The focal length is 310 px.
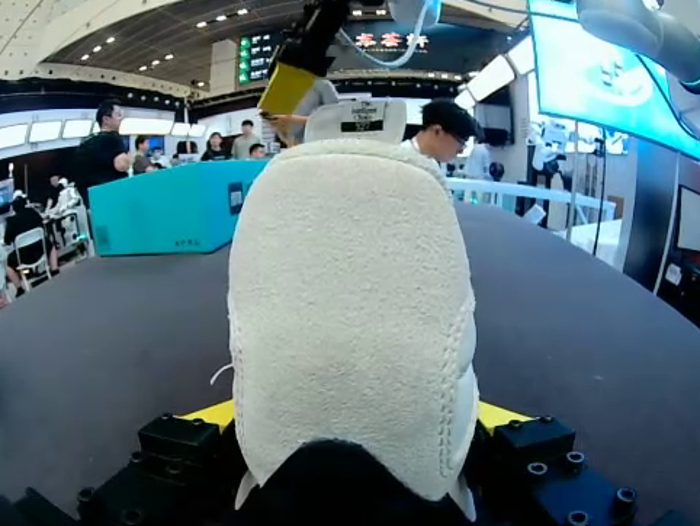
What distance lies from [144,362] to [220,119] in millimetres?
7697

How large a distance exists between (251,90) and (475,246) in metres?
7.384

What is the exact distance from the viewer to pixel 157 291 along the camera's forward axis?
0.982ft

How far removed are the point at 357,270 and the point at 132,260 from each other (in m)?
0.514

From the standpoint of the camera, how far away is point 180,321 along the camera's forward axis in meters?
0.234

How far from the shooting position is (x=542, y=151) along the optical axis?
2.080 m

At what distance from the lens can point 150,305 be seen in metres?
0.262

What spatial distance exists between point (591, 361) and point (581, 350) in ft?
0.047

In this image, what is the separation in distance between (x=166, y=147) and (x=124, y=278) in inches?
300.16

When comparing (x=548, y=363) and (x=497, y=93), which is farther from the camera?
(x=497, y=93)

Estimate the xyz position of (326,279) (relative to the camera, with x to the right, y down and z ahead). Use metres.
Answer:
(-0.005, 0.003, 0.060)

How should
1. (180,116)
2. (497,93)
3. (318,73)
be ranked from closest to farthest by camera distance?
(318,73) → (497,93) → (180,116)

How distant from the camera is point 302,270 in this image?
0.199 feet

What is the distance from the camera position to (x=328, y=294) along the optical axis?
5.9 cm

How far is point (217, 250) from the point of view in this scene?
0.451 metres

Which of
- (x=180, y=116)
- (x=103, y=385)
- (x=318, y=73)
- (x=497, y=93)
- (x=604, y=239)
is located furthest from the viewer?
(x=180, y=116)

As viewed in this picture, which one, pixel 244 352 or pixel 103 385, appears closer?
pixel 244 352

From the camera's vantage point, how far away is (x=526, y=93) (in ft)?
13.251

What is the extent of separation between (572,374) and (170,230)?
53.2 cm

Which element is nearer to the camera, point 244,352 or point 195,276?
point 244,352

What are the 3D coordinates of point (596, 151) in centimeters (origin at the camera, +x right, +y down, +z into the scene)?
(236.7, -114.2, 213.0)

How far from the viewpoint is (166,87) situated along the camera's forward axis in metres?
5.731

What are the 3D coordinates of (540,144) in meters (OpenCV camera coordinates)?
(1.603, -1.041, 2.109)
